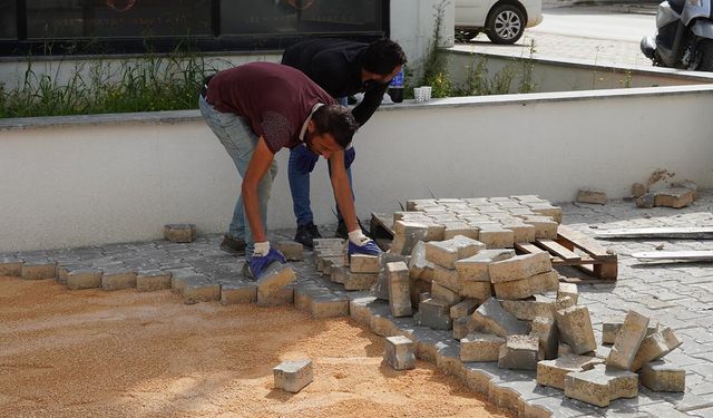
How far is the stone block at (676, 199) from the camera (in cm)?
950.0
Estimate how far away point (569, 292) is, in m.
6.344
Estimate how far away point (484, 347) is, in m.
5.961
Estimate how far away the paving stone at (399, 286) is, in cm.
670.3
